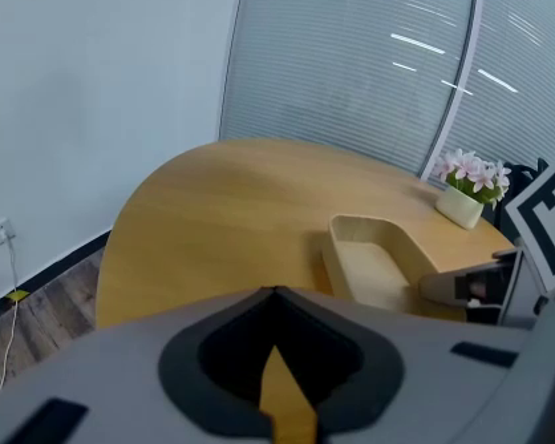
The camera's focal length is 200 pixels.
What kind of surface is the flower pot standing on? A light wooden table
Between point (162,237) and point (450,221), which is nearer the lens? point (162,237)
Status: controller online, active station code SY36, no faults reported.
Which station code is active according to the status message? SY36
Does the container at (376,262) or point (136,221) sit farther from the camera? the container at (376,262)
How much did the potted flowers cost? The photo doesn't show what the flowers cost, so I can't tell.
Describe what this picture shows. A curved wooden table holds a beige tray and a white pot of pale pink flowers, with parts of a robot or gripper in the foreground and a blind-covered glass partition behind.
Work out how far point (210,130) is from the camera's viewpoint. ~99.0 cm
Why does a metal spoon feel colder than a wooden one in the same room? Metal conducts heat away from your hand faster than wood does.
